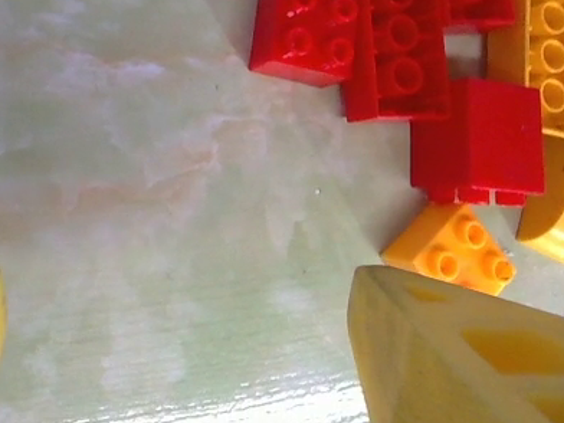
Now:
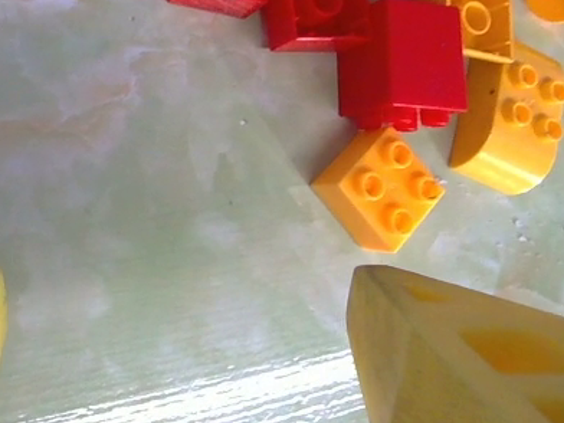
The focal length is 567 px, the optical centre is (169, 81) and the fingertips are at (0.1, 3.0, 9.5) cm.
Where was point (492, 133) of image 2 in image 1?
out of view
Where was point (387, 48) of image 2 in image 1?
[468, 129]
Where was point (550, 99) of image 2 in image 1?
out of view
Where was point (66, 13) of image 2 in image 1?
[153, 81]
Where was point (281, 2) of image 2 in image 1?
[364, 79]
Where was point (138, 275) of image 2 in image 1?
[215, 341]
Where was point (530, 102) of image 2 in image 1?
out of view
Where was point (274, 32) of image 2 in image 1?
[352, 103]
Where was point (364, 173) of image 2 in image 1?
[439, 251]
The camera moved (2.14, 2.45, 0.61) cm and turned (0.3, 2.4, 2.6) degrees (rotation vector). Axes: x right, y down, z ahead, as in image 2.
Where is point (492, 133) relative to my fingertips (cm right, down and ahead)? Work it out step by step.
Match in image 1: out of view, so can't triangulate
Estimated depth: about 21.3 cm
Right of the camera: about 12.3 cm
Down from the camera: about 2.0 cm
From the fingertips = (right, down, depth) - fingertips = (12.3, 2.0, 21.3) - (0.1, 3.0, 9.5) = (12.2, -1.0, 11.8) cm
Between the fingers? no
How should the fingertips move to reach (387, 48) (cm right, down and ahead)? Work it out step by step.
Match in image 1: (468, 129)
Lens distortion: small
Without the rotation = (468, 129) rotated by (-0.3, -2.4, -2.6) degrees = (440, 118)
Shift in y = 118 - 48 = 70 px
Pixels from centre = 118 - 81 = 37 px
Depth = (focal length * move down - pixels from centre * move ahead) / shift = (567 * 2.45 - 37 * 0.61) / 70 = (1389.15 - 22.57) / 70 = 1366.58 / 70 = 19.5 cm
Right of the camera = (x - centre x) * depth / focal length = (387 - 169) * 19.5 / 567 = 7.5 cm
Down from the camera = (y - centre y) * depth / focal length = (48 - 81) * 19.5 / 567 = -1.1 cm
From the fingertips = (right, down, depth) - fingertips = (7.5, -1.1, 19.5) - (0.1, 3.0, 9.5) = (7.4, -4.1, 10.0) cm
Between the fingers? no
